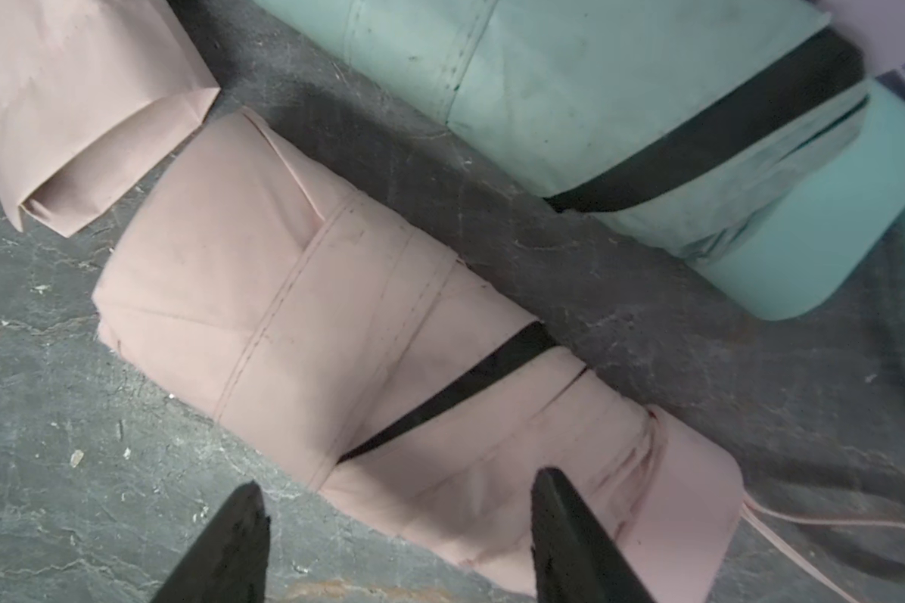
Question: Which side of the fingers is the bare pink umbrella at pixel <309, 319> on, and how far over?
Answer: Close to 0.020 m to the left.

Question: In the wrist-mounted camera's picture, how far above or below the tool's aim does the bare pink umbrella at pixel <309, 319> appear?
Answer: I'd say 0.020 m up.

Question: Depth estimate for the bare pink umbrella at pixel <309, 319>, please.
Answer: The camera is 0.117 m from the bare pink umbrella at pixel <309, 319>.

